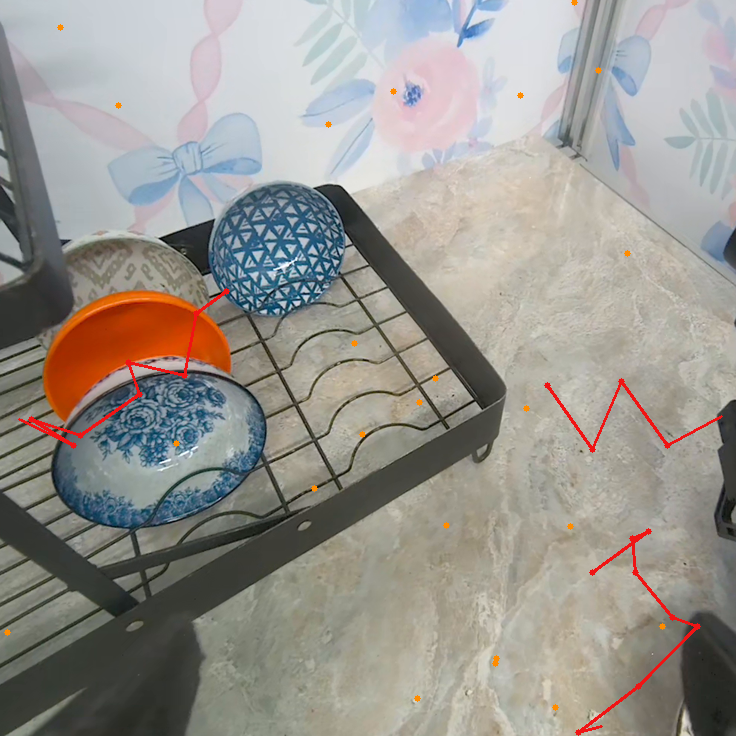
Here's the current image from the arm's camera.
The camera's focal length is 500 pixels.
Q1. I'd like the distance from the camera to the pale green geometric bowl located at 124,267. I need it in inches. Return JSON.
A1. {"value_in": 13.9}

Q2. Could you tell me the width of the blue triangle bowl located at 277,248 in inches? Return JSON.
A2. {"value_in": 4.6}

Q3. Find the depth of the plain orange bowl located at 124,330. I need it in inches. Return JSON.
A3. {"value_in": 13.0}

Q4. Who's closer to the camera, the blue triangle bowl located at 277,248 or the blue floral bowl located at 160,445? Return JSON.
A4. {"value": "blue floral bowl"}

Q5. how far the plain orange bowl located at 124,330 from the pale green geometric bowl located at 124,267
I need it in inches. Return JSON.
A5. {"value_in": 2.0}

